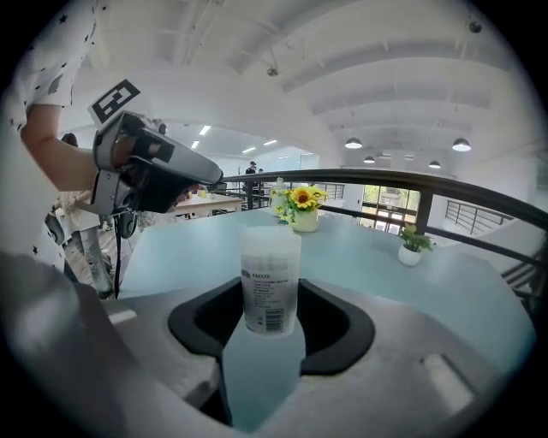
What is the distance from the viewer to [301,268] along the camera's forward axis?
256 millimetres

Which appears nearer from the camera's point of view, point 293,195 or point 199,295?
point 199,295

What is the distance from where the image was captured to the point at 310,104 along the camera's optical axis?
3.433 m

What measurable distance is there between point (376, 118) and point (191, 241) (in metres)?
5.669

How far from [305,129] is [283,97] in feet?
4.074

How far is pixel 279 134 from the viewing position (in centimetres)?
325.0

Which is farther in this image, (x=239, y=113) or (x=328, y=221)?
(x=239, y=113)

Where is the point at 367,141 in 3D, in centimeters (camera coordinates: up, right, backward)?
(308.2, 399.4, -423.4)

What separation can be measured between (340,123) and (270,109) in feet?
9.458

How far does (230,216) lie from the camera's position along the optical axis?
2.153ft

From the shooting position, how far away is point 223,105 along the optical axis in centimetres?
214.6

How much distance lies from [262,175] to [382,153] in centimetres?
627.9

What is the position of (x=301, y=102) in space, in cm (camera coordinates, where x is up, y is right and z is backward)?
(367.7, 97.5, -335.4)

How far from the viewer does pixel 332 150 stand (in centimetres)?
511.8

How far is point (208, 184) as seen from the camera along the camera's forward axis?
0.136m

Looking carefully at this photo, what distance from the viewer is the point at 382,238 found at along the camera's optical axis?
1.260ft

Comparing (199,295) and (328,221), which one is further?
(328,221)

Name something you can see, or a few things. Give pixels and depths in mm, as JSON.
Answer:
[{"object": "cotton swab container", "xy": [270, 277], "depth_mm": 77}]
